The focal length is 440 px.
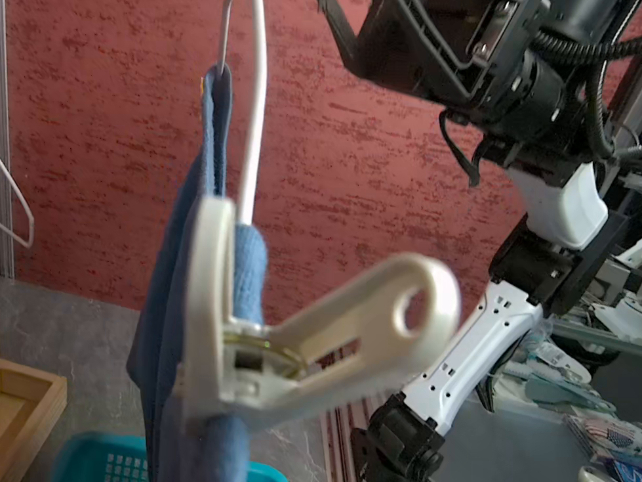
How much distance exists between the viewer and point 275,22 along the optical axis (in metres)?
0.719

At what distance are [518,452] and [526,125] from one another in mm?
668

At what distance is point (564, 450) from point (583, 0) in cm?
79.4

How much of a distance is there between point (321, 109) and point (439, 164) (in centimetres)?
22.0

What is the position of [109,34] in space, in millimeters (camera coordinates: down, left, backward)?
(-326, 356, -696)

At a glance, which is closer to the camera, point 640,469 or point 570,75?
point 570,75

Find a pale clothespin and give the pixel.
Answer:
(276, 350)

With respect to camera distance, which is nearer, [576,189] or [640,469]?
[576,189]

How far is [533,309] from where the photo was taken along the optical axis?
588mm

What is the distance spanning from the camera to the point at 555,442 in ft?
3.012

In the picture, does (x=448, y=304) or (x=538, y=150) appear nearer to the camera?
(x=448, y=304)

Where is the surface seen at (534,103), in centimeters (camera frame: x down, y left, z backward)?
(-9.0, -14.4, -36.7)

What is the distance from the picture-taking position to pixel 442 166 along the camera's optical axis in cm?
83.0

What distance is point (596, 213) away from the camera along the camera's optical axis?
0.541m

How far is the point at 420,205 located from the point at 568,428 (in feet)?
1.673

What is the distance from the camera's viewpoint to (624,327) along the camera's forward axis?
1386mm

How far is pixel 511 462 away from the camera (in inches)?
32.82

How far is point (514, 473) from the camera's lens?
2.656 ft
